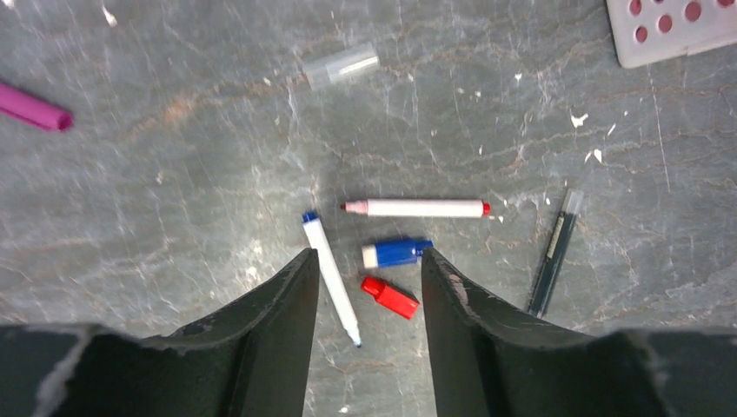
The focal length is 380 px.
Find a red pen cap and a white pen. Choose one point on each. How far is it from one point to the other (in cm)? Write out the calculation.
Red pen cap: at (400, 303), depth ≈ 21.4 cm
White pen: at (310, 221), depth ≈ 20.9 cm
Gap across the image ≈ 6.9 cm
Depth gap = 21.4 − 20.9 = 0.5 cm
Total distance = √(gap across the image² + depth gap²) = √(6.9² + 0.5²) = 6.9 cm
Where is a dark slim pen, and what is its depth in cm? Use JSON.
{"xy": [543, 287], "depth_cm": 23.1}
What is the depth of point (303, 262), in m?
0.12
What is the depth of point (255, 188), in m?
0.21
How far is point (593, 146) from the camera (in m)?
0.23
